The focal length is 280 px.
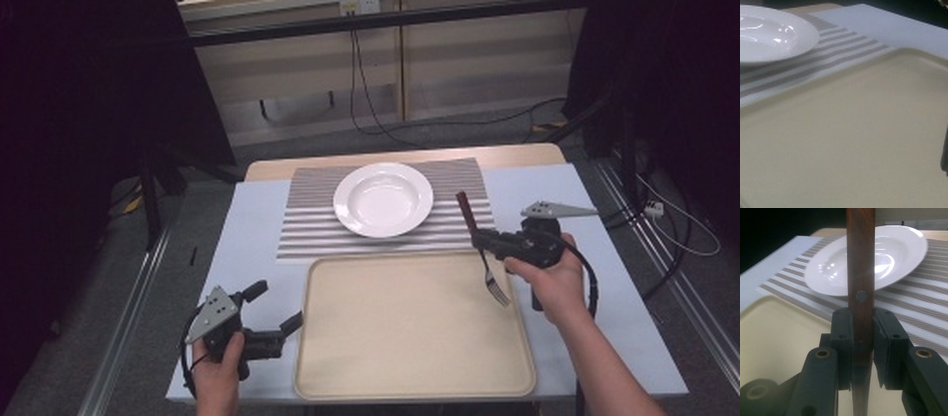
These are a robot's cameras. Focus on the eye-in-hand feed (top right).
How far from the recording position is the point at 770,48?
1.301 ft

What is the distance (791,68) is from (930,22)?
56.2 cm

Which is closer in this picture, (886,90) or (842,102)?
(842,102)

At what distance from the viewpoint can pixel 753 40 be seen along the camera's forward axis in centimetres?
40.9

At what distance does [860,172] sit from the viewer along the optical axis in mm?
234

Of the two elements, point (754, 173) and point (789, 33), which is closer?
point (754, 173)

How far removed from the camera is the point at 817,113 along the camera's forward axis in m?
0.288

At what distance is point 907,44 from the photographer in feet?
1.723

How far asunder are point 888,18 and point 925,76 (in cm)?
28.3

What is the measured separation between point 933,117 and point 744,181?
21.3 centimetres

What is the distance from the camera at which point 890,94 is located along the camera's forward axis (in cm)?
35.3

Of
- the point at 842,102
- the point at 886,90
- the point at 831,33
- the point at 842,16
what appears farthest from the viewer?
the point at 842,16

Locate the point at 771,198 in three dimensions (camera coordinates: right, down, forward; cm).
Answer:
(-5.0, 6.6, 19.1)

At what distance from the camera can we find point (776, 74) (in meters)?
0.345

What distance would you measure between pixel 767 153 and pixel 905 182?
11.1 centimetres

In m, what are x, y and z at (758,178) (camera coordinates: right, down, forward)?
(-0.063, 0.056, 0.202)

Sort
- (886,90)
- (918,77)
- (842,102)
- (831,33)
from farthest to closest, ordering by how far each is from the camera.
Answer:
(831,33) → (918,77) → (886,90) → (842,102)

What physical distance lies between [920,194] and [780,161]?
0.353 feet

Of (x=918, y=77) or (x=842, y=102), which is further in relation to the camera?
(x=918, y=77)

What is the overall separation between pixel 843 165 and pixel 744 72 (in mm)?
181

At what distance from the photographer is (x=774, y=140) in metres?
0.239

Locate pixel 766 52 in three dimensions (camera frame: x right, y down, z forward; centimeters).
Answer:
(-10.8, -7.2, 38.3)

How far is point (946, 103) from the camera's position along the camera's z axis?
1.176 feet
